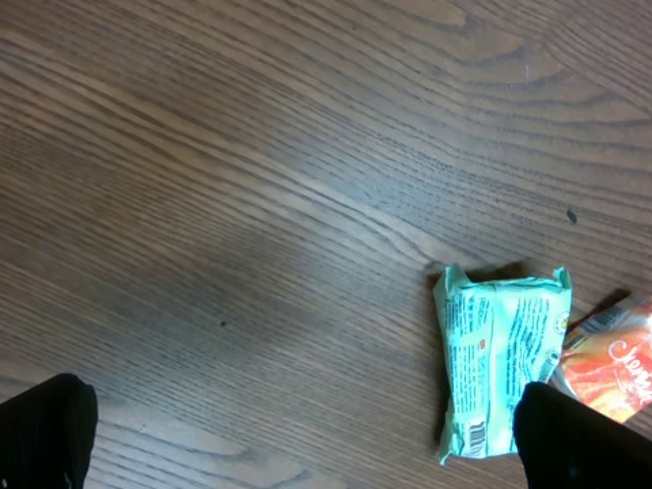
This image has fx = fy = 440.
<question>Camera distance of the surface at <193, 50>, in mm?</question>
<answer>~235 millimetres.</answer>
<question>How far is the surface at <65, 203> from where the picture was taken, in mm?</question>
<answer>~234 millimetres.</answer>
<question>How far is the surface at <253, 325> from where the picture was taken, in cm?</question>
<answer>~25.6 centimetres.</answer>
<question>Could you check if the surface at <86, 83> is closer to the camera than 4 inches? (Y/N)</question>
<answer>N.</answer>
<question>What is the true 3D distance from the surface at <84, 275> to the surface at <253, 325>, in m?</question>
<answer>~0.099 metres.</answer>
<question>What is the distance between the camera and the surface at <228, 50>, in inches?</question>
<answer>~9.4 inches.</answer>
